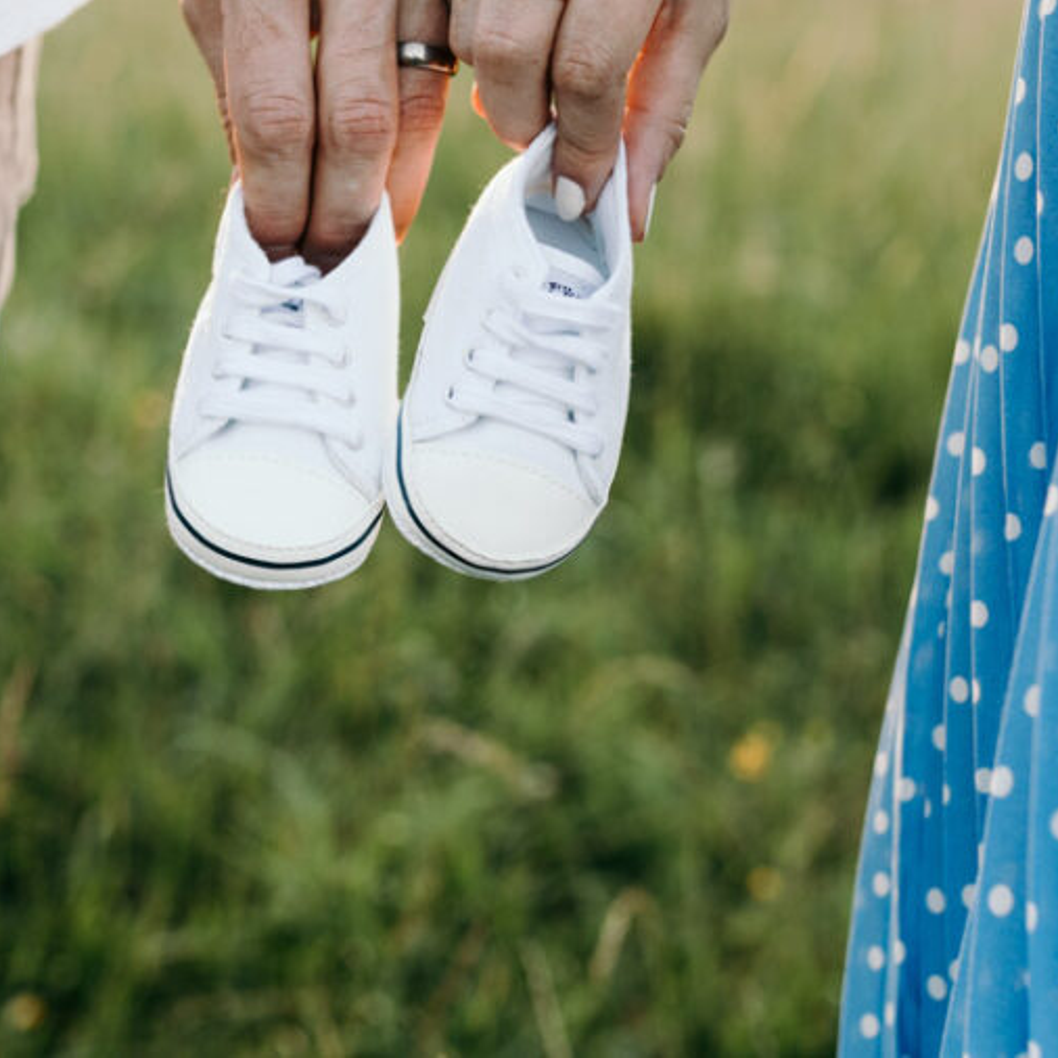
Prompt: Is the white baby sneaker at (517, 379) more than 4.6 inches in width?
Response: No.

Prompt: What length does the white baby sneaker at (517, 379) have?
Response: 4.7 inches.

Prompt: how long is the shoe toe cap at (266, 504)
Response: About 2.1 inches.

